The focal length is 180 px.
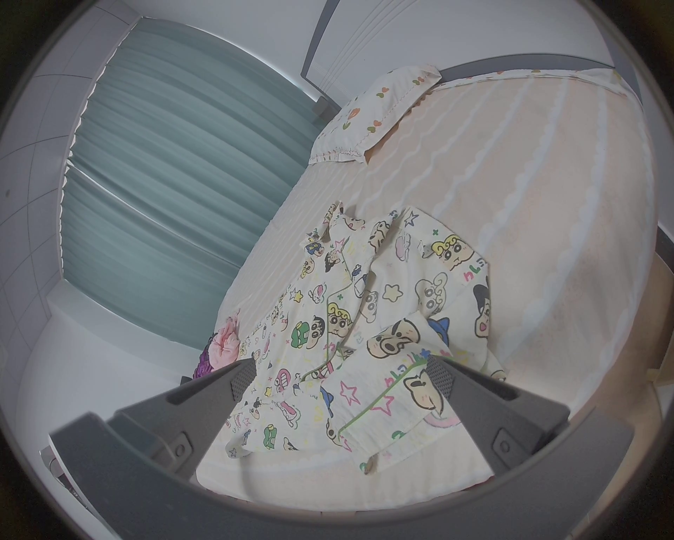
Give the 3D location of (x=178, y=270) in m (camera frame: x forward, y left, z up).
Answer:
(1.497, 1.618, -0.001)

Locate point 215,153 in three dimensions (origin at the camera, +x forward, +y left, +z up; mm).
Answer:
(1146, 993, 952)

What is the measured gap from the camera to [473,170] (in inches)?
7.31

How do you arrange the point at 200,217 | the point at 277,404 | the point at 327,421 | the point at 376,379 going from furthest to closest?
the point at 200,217 > the point at 277,404 > the point at 327,421 > the point at 376,379

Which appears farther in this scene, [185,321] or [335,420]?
[185,321]

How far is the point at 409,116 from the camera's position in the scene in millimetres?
383

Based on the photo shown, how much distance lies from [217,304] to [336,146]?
6.714 feet

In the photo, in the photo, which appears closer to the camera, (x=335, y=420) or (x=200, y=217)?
(x=335, y=420)

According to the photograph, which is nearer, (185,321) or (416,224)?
(416,224)

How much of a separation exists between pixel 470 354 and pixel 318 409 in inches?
7.41

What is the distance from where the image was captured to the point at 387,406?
130mm

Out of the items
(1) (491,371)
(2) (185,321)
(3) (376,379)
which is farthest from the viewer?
(2) (185,321)

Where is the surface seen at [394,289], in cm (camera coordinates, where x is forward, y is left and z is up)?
(20.4, -6.6, -2.2)

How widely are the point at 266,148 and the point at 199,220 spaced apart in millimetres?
873

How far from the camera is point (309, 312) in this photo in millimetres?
328

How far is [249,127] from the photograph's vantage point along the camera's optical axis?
113.6cm

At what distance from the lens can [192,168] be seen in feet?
3.73

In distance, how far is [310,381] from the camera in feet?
0.68

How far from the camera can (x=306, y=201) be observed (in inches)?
28.30

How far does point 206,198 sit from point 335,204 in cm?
155.3

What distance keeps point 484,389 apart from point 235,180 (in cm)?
175.5

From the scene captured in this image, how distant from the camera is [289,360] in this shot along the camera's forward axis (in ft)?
1.00

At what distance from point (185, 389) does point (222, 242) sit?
1.85m
